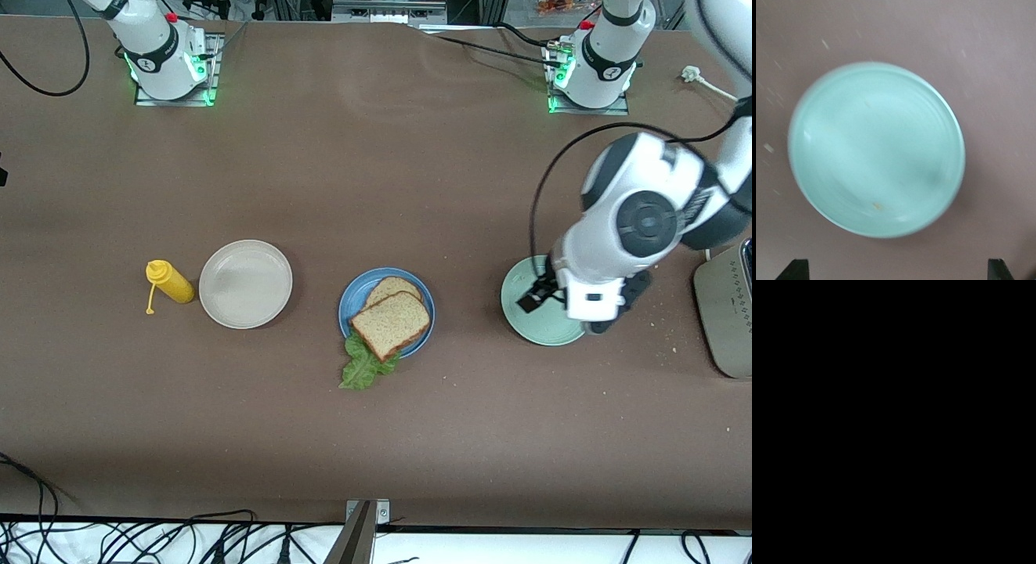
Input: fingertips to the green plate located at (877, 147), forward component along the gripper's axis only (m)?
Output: 0.201
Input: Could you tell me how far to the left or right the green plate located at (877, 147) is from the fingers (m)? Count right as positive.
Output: -0.039
